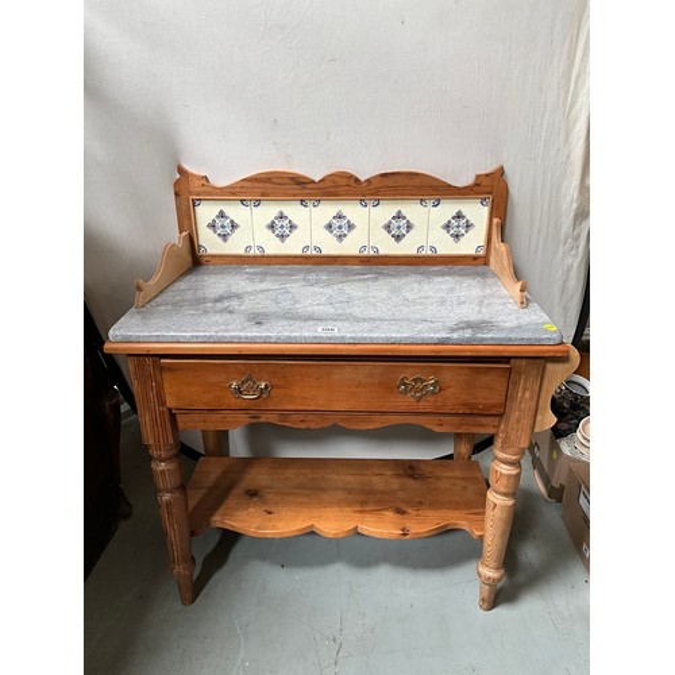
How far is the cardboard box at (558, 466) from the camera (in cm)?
163.1
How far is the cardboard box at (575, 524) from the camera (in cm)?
146.3
